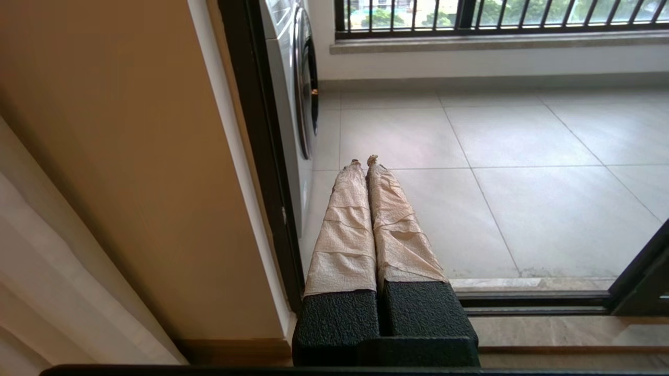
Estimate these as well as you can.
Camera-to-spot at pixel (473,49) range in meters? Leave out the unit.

2.18

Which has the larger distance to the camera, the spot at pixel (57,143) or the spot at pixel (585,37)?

spot at pixel (585,37)

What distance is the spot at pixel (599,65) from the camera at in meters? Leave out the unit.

2.18

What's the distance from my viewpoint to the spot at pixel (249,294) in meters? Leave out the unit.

0.87

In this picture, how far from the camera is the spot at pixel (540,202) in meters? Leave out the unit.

1.47

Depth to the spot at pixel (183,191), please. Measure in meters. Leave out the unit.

0.65

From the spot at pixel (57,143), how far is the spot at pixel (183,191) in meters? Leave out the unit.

0.23

